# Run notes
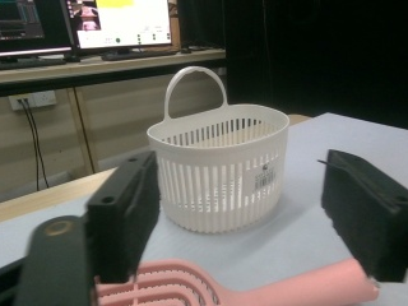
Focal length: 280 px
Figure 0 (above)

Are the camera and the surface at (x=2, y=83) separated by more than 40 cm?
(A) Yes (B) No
(A) Yes
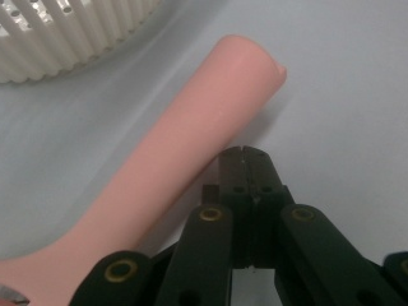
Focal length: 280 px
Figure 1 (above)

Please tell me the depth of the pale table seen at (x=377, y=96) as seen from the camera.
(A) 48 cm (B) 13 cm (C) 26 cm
(B) 13 cm
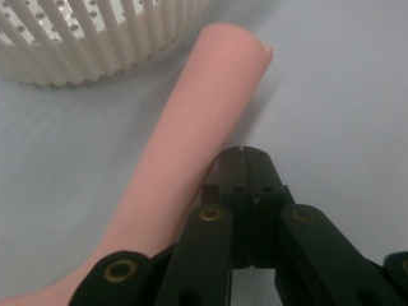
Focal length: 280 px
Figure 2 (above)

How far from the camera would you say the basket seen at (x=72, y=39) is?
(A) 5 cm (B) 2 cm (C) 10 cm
(C) 10 cm
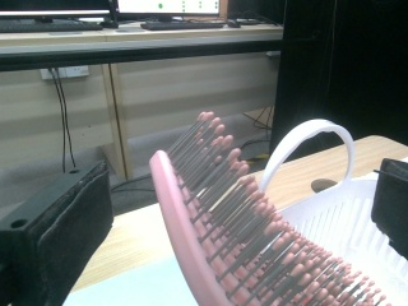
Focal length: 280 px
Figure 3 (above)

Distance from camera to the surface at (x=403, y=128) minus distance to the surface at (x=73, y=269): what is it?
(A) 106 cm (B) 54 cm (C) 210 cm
(A) 106 cm
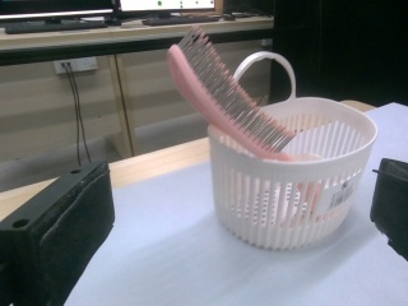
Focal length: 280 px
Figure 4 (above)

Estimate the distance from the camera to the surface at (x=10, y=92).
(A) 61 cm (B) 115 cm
(B) 115 cm
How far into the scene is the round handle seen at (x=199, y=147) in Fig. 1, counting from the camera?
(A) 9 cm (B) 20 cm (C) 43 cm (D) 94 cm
(A) 9 cm
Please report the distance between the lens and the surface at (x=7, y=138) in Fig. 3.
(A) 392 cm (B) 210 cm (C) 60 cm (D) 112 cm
(D) 112 cm
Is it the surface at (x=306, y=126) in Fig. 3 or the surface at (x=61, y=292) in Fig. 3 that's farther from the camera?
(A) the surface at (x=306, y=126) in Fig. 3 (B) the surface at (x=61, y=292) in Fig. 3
(A) the surface at (x=306, y=126) in Fig. 3
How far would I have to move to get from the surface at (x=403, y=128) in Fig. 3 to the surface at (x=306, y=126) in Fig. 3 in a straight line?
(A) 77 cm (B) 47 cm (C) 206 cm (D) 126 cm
(D) 126 cm
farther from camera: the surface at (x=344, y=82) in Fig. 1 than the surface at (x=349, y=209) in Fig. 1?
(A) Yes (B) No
(A) Yes
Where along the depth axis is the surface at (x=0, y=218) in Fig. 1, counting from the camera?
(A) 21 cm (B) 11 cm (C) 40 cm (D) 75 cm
(B) 11 cm
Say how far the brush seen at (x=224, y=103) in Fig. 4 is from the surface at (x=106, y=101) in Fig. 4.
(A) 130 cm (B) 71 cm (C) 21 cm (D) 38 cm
(A) 130 cm
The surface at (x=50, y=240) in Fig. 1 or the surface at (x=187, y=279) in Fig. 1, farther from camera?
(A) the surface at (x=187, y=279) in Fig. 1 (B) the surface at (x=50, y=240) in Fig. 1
(B) the surface at (x=50, y=240) in Fig. 1
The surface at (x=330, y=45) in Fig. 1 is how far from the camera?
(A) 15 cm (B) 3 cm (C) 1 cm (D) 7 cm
(A) 15 cm
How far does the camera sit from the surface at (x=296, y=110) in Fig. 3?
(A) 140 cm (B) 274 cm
(A) 140 cm
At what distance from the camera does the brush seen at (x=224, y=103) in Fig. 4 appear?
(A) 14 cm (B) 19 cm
(B) 19 cm
